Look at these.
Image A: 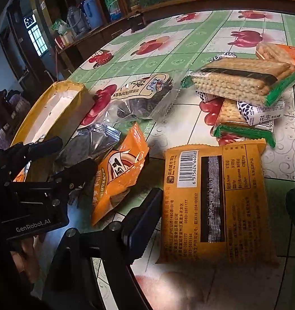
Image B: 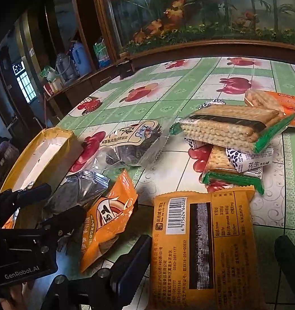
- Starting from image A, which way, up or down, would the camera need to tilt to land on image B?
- Up
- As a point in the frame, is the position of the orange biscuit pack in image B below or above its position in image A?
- Below
